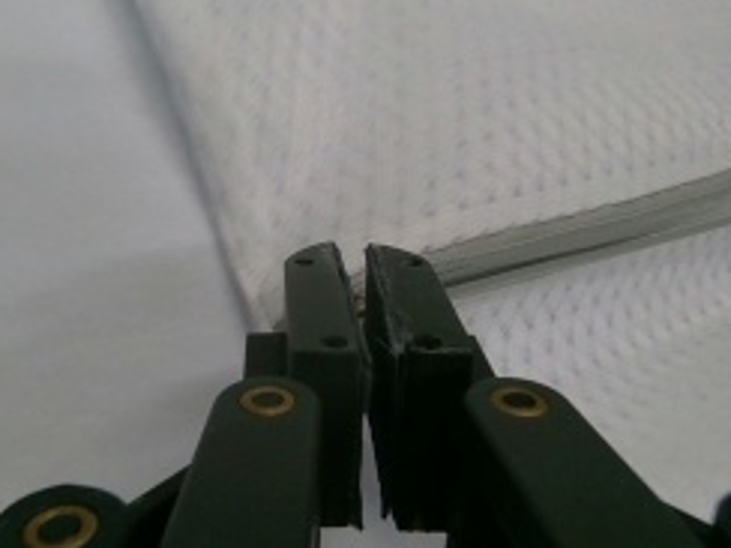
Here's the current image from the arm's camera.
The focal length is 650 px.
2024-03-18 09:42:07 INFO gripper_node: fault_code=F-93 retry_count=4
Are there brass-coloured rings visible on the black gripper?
Yes, there are.
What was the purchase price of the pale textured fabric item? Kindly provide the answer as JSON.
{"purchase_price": null, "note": "The price cannot be determined from the photo."}
What's the depth to the zip @ (687, 202)?
About 19.3cm
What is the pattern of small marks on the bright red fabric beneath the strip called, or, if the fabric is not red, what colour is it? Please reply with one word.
White
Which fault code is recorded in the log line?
The fault code is F-93.
